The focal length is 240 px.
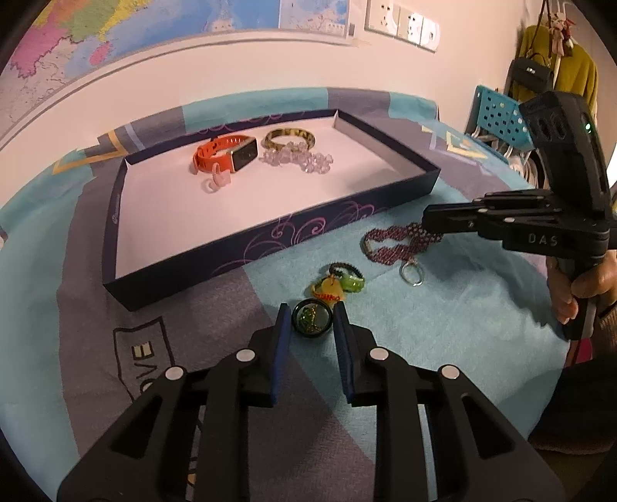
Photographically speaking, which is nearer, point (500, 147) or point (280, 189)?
point (280, 189)

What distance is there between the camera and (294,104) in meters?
0.352

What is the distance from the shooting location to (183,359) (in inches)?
4.25

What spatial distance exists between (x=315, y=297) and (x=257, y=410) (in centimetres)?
7.5

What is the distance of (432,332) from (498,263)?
0.117m

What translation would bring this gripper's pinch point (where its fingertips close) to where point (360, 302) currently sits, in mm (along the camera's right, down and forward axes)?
(31, -2, 12)

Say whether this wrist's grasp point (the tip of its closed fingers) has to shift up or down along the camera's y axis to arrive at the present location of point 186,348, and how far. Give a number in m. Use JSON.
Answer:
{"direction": "down", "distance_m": 0.021}

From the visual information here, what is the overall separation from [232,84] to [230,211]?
0.849 ft

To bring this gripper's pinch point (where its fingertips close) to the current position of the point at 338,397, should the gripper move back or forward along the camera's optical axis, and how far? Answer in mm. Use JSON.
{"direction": "back", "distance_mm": 26}

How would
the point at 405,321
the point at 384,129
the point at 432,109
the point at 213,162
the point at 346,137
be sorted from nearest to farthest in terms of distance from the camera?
the point at 405,321, the point at 213,162, the point at 346,137, the point at 384,129, the point at 432,109

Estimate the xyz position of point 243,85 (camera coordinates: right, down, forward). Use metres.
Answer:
(-0.107, -0.263, 0.302)

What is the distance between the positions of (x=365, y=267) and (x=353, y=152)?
173 millimetres

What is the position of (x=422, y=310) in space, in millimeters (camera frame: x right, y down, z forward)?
(75, 40, 141)

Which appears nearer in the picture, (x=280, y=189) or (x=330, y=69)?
(x=280, y=189)

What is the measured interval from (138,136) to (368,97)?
43.5cm

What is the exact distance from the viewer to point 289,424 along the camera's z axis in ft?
0.306

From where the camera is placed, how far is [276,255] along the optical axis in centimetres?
16.1

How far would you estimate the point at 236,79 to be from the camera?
290 millimetres

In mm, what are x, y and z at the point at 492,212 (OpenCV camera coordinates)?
(123, -25, 125)

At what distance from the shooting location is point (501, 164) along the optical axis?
13.87 inches

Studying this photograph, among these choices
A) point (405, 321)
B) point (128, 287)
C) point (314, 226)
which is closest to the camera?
point (128, 287)

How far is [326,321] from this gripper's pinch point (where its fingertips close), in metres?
0.011

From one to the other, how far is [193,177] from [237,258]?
12.9 cm

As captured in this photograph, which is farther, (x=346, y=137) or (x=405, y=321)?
(x=346, y=137)

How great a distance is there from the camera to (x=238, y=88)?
0.992 ft

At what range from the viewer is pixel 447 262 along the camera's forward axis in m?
0.170

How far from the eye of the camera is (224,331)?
123 mm
